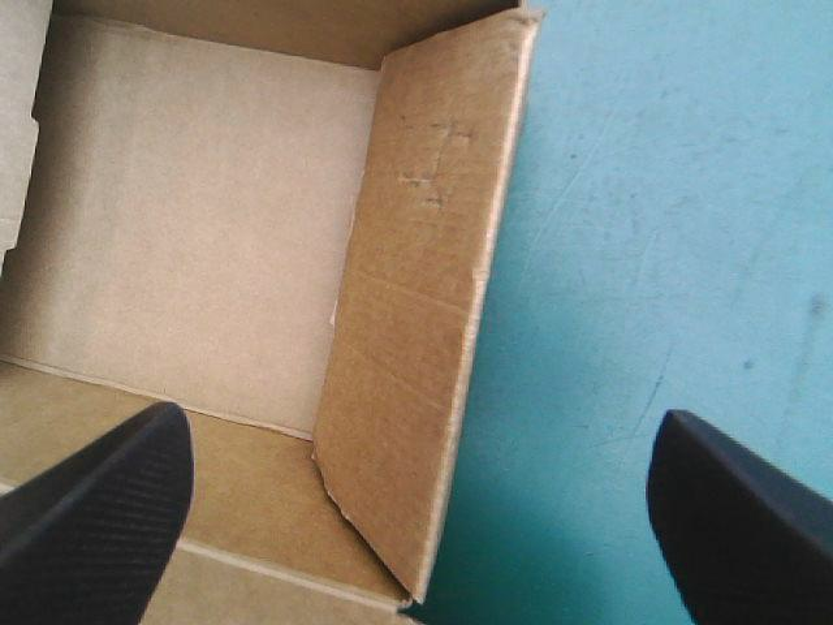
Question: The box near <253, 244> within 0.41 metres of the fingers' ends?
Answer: yep

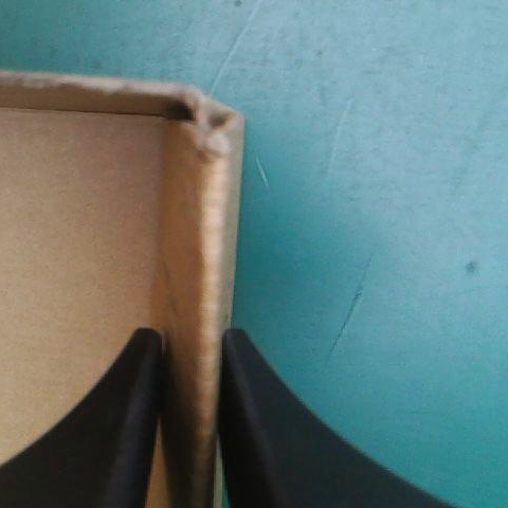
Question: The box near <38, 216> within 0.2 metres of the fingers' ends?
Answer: yep

